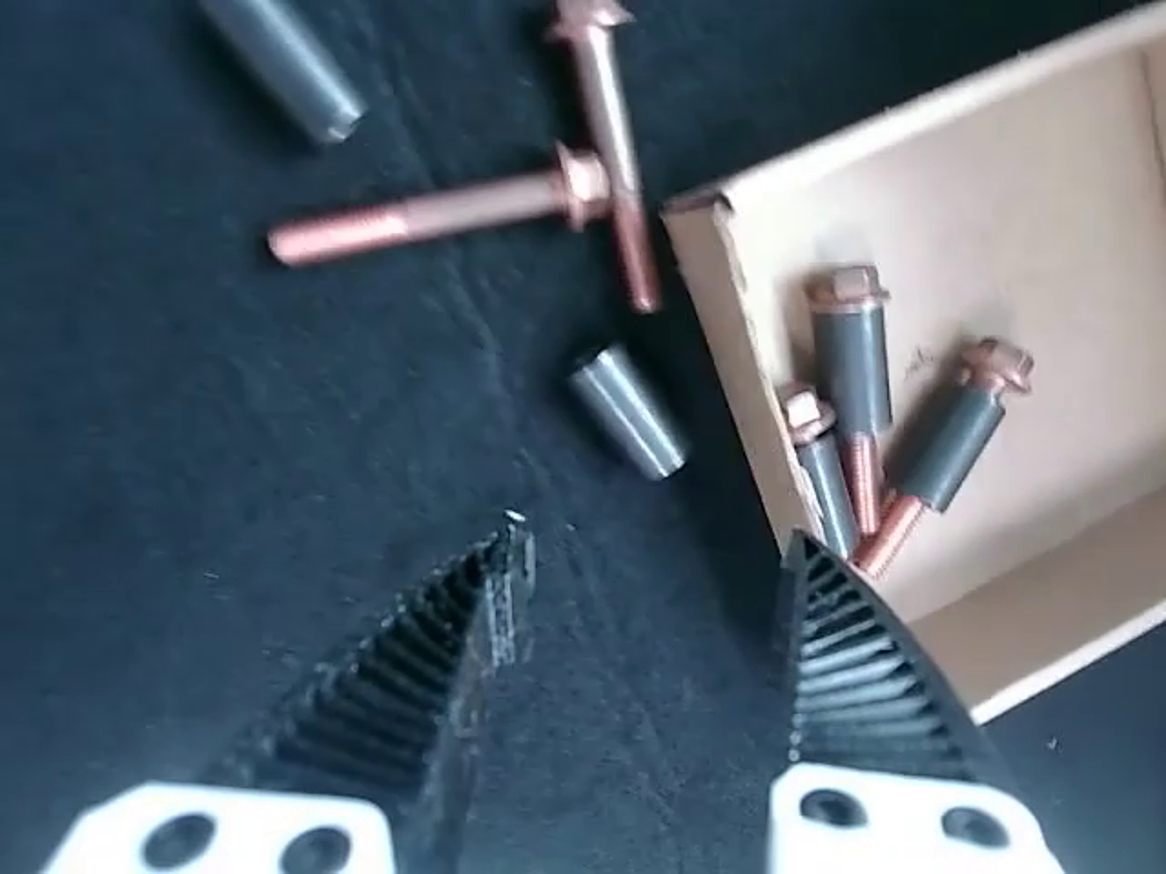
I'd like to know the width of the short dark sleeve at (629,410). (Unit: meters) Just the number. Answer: 0.016
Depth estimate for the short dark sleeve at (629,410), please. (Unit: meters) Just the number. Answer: 0.205
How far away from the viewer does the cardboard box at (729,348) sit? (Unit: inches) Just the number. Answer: 8.1
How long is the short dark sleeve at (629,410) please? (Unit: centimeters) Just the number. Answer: 3.8
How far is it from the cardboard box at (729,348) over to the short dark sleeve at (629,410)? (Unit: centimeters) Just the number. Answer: 3.0
